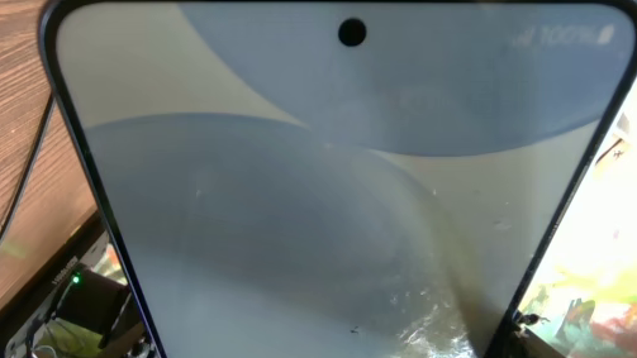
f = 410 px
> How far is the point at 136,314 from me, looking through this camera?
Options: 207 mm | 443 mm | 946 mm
443 mm
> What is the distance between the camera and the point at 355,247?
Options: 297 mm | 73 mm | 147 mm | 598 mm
73 mm
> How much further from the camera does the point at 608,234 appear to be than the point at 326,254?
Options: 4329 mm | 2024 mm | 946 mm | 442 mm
946 mm
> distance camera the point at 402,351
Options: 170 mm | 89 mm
89 mm
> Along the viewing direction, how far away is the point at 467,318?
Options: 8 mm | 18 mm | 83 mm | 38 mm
83 mm
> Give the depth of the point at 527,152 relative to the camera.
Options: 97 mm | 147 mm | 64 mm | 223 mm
64 mm
